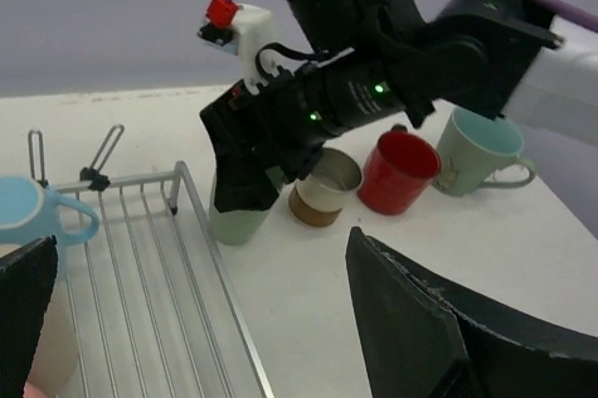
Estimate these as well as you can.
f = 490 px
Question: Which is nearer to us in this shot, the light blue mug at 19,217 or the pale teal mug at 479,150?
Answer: The light blue mug, I think.

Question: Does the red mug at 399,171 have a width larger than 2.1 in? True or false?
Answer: true

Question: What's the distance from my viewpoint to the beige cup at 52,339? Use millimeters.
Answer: 345 mm from the camera.

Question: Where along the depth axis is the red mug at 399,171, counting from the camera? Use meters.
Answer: 0.615 m from the camera.

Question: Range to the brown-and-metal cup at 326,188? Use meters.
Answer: Maybe 0.575 m.

